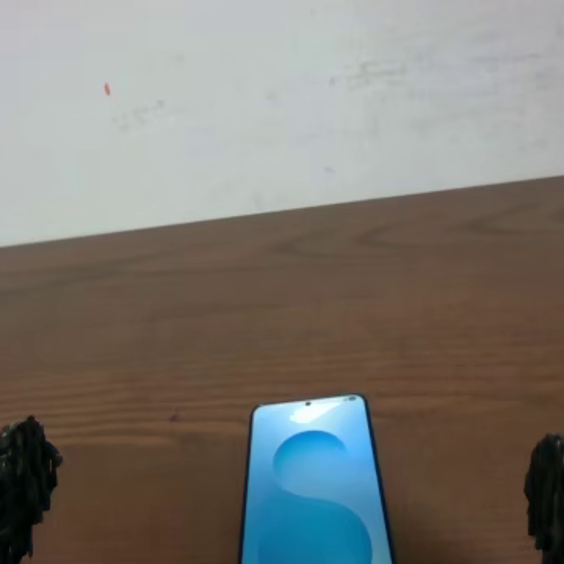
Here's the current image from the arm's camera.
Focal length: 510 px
**Question:** Q: in the gripper's own frame, how should the end effector translate to align with the phone located at (314, 502)?
[1] 1.3 cm to the right / 14.8 cm up
[2] 1.3 cm to the right / 14.8 cm down
**Answer:** [2]

**Question:** How far is the phone located at (314, 502) in front of your fingers, counting only the direction they point?
[1] 11.7 cm
[2] 24.7 cm
[3] 5.6 cm
[4] 2.7 cm
**Answer:** [1]

